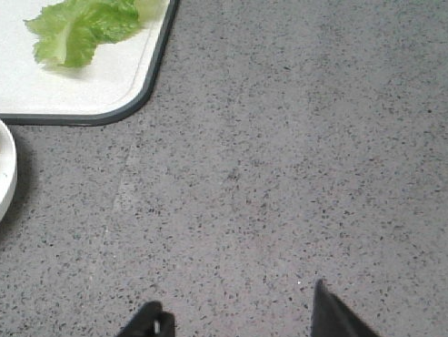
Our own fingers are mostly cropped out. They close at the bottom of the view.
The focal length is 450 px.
What's the lateral misalignment of the lettuce relative to the jaws? Roughly is fine. left by 154 millimetres
How much should the hand move up or down, in its own frame, to line up with the lettuce? Roughly is fine. up by 80 millimetres
How much reach is still needed along the approach axis to get level with the lettuce? Roughly is fine. around 344 millimetres
